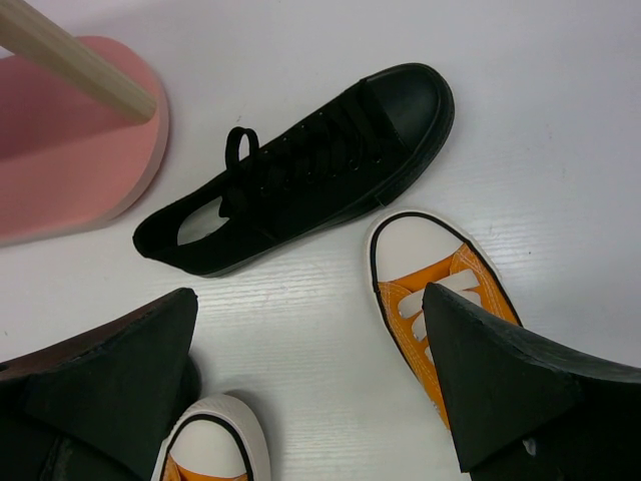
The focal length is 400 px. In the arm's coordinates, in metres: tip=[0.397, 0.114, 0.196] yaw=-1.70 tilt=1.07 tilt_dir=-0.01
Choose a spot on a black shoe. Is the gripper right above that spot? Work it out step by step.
Black shoe: at (346, 160)
Going straight down, the gripper lands at: (363, 306)
Gap right in the image ≈ -0.003 m
Gap up in the image ≈ 0.100 m
Image right, in the arm's axes = (cos(yaw), sin(yaw)) = (cos(-1.70), sin(-1.70)) = (-0.129, -0.992)
Image up, in the arm's axes = (-sin(yaw), cos(yaw)) = (0.992, -0.129)
Move = gap right × image right + gap up × image up = -0.003 × (-0.129, -0.992) + 0.100 × (0.992, -0.129) = (0.100, -0.010) m
Goal = tip + move = (0.397, 0.114) + (0.100, -0.010) = (0.497, 0.104) m
Length of the move = √(0.100² + (-0.010)²) = 0.100 m
Lined up (within 0.02 m)? 0.100 ≥ 0.02, so no
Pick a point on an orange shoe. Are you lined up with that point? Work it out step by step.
Orange shoe: at (417, 250)
Going straight down, the gripper lands at: (363, 306)
Gap right in the image ≈ 0.043 m
Gap up in the image ≈ 0.036 m
Image right, in the arm's axes = (cos(yaw), sin(yaw)) = (cos(-1.70), sin(-1.70)) = (-0.129, -0.992)
Image up, in the arm's axes = (-sin(yaw), cos(yaw)) = (0.992, -0.129)
Move = gap right × image right + gap up × image up = 0.043 × (-0.129, -0.992) + 0.036 × (0.992, -0.129) = (0.030, -0.047) m
Goal = tip + move = (0.397, 0.114) + (0.030, -0.047) = (0.427, 0.067) m
Length of the move = √(0.030² + (-0.047)²) = 0.056 m
Lined up (within 0.02 m)? 0.056 ≥ 0.02, so no
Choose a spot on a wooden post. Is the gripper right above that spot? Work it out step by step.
Wooden post: at (27, 34)
Going straight down, the gripper lands at: (363, 306)
Gap right in the image ≈ -0.172 m
Gap up in the image ≈ 0.155 m
Image right, in the arm's axes = (cos(yaw), sin(yaw)) = (cos(-1.70), sin(-1.70)) = (-0.129, -0.992)
Image up, in the arm's axes = (-sin(yaw), cos(yaw)) = (0.992, -0.129)
Move = gap right × image right + gap up × image up = -0.172 × (-0.129, -0.992) + 0.155 × (0.992, -0.129) = (0.176, 0.151) m
Goal = tip + move = (0.397, 0.114) + (0.176, 0.151) = (0.573, 0.265) m
Length of the move = √(0.176² + 0.151²) = 0.232 m
Lined up (within 0.02 m)? 0.232 ≥ 0.02, so no
